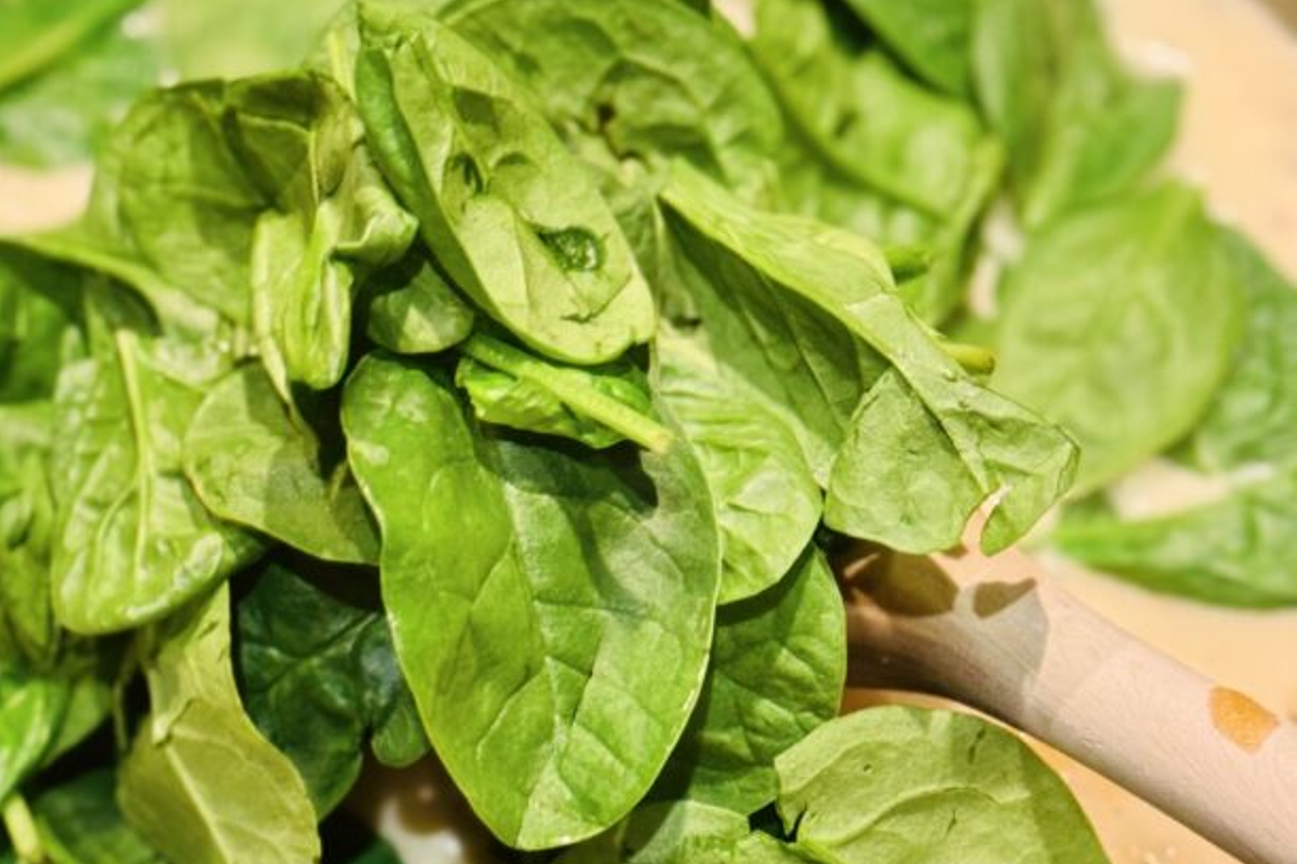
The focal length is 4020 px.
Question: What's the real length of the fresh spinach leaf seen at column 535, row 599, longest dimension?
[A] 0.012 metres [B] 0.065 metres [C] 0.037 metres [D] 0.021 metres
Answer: [B]

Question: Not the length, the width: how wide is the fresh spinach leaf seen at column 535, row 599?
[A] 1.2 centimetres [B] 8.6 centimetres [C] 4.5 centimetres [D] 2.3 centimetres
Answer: [C]

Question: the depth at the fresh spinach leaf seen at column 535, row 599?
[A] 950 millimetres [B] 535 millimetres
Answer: [B]

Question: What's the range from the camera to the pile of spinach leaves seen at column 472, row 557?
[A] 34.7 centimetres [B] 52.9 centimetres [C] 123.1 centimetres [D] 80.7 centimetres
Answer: [B]

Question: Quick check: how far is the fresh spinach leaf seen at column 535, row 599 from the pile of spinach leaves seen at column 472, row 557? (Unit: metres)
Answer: 0.012 metres

